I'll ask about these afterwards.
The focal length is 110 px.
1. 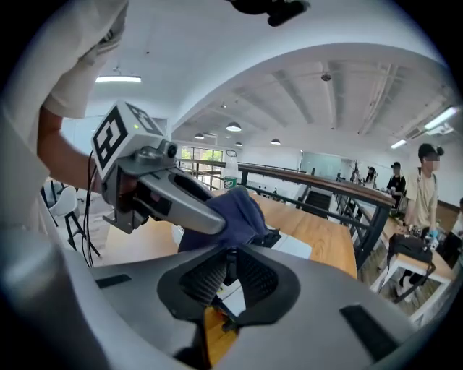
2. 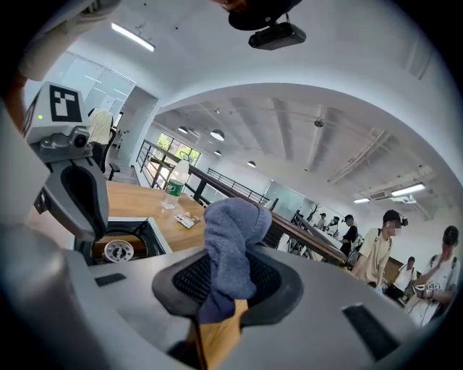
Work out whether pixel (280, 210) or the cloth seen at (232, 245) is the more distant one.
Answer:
Pixel (280, 210).
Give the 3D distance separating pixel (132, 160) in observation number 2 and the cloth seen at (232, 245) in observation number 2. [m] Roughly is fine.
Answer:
Approx. 4.3 meters.
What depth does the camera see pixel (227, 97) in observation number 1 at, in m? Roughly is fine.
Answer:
Approx. 3.3 meters.
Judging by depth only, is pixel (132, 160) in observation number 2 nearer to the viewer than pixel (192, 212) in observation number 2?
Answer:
No.
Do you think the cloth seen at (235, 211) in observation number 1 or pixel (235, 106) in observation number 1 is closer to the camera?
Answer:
The cloth seen at (235, 211) in observation number 1.
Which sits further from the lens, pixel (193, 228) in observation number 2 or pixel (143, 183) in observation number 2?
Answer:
Pixel (143, 183) in observation number 2.
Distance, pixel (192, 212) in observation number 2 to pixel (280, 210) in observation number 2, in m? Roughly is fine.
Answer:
Approx. 6.2 meters.
